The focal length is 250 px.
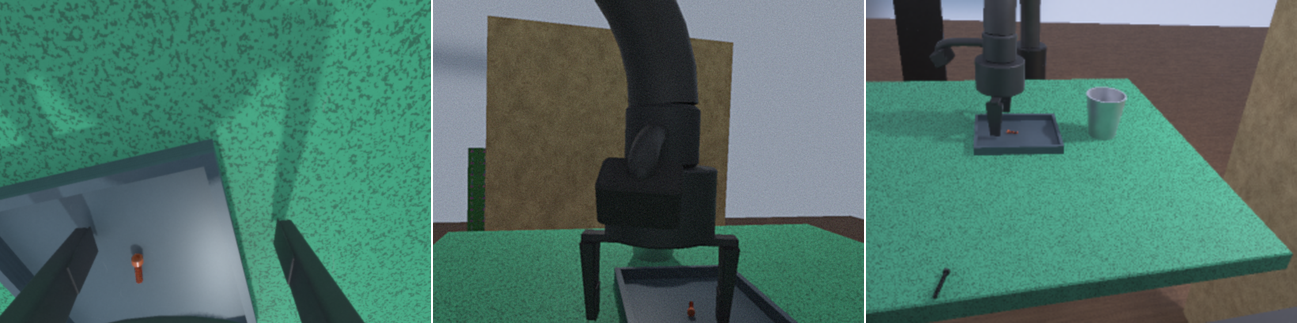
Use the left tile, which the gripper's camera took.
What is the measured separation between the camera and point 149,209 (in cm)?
12.3

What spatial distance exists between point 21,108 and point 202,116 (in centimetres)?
7.2

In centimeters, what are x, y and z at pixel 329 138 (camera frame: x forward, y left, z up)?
(11.4, -5.0, 1.0)

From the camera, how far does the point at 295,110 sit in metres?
0.11

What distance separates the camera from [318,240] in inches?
5.60

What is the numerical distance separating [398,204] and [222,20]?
0.12 meters

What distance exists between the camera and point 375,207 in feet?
0.44

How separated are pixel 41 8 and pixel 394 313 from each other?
26.0 centimetres

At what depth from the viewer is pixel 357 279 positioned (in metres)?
0.16

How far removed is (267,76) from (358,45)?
35mm

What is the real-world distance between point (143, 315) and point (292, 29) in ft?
0.59

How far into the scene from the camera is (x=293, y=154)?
0.384ft

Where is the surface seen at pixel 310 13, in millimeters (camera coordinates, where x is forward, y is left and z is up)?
(92, -33, 52)

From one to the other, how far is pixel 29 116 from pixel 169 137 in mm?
57

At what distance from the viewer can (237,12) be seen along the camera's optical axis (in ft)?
0.30

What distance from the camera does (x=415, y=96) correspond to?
108 millimetres

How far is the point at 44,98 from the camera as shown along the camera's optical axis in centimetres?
10.0

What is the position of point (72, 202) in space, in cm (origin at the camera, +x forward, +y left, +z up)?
(11.9, 6.8, -2.0)
